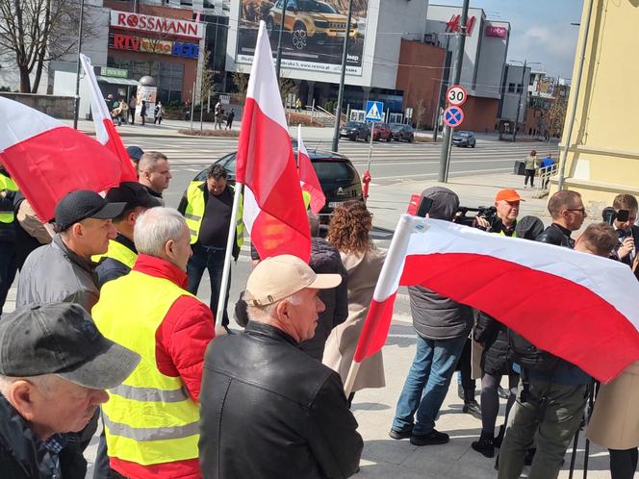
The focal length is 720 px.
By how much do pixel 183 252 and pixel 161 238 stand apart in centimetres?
14

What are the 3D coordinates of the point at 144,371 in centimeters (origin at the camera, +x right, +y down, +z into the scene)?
(-75, 57, 313)

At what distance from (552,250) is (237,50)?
2914 inches

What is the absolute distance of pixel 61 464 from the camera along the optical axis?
2512 mm

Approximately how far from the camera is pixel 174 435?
3.18 m

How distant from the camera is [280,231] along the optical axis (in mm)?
4371

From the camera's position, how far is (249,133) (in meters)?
4.25

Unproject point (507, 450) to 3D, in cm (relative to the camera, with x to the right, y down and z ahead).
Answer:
(116, 131, 448)

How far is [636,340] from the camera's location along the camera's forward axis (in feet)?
11.9

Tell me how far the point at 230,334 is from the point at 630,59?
16.8m

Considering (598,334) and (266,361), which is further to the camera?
(598,334)

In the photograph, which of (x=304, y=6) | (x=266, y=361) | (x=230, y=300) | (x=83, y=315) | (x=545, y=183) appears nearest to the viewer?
(x=83, y=315)

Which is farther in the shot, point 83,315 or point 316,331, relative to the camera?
point 316,331

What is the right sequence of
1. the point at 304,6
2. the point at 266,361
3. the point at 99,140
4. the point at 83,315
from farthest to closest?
the point at 304,6 → the point at 99,140 → the point at 266,361 → the point at 83,315

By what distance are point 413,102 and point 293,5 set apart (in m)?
16.8

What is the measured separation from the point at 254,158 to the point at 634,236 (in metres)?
3.74

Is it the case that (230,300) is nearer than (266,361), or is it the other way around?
(266,361)

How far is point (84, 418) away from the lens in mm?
2086

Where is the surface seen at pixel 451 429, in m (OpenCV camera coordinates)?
(1.06, 1.52, 5.78)

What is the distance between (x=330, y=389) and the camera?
2.51 m

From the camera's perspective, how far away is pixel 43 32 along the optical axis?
42.2 meters

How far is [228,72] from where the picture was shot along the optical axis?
2972 inches

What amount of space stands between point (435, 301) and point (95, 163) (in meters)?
2.56
